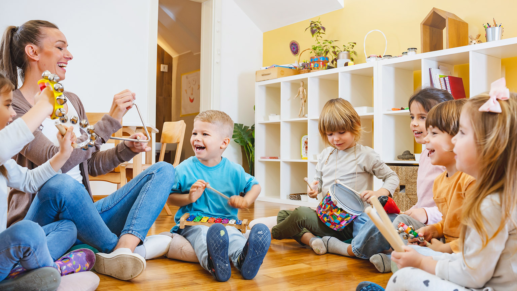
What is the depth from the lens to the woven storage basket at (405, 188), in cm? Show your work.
Opposite edges: (403, 165), (404, 211)
Real size across the view ~ 31.5 cm
Apparent size = sqrt((404 - 403)**2 + (211 - 165)**2) = 46 px
Focal length ~ 410 px
Distance from the camera = focal length * real size / apparent size = 410 * 31.5 / 46 = 280.8 cm
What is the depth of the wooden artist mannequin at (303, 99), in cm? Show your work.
Opposite edges: (302, 81), (299, 117)
Real size across the view ~ 34.4 cm
Apparent size = sqrt((302 - 299)**2 + (117 - 81)**2) = 36 px
Distance from the camera = focal length * real size / apparent size = 410 * 34.4 / 36 = 391.8 cm
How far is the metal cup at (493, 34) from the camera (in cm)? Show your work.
Opposite edges: (485, 30), (503, 30)
Real size across the view ~ 11.4 cm
Apparent size = 503 - 485 = 18 px
Distance from the camera = focal length * real size / apparent size = 410 * 11.4 / 18 = 259.7 cm
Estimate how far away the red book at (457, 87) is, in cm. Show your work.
Opposite edges: (452, 76), (457, 99)
Real size across the view ~ 16.2 cm
Apparent size = sqrt((457 - 452)**2 + (99 - 76)**2) = 24 px
Distance from the camera = focal length * real size / apparent size = 410 * 16.2 / 24 = 276.8 cm
